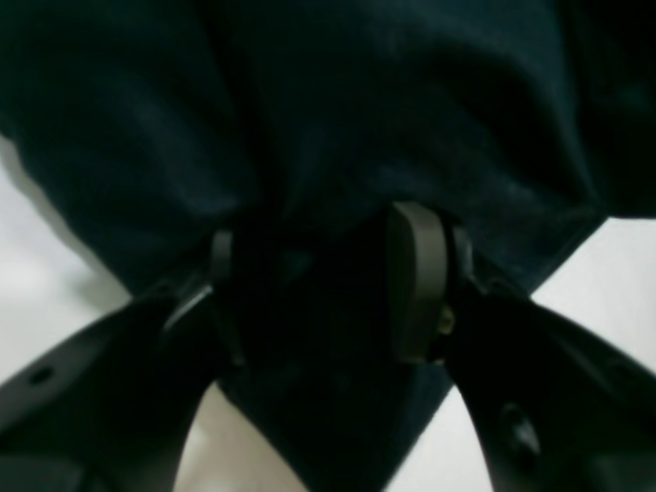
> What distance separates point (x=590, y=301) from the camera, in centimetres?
Around 15.5 centimetres.
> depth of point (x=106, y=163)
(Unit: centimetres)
About 9.9 centimetres from the camera.
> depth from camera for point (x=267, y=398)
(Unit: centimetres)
About 11.0 centimetres.
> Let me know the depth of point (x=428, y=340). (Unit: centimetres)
Maybe 8.9 centimetres.
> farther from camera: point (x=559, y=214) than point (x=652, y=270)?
nope
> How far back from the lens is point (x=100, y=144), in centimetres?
9.9 centimetres or so.
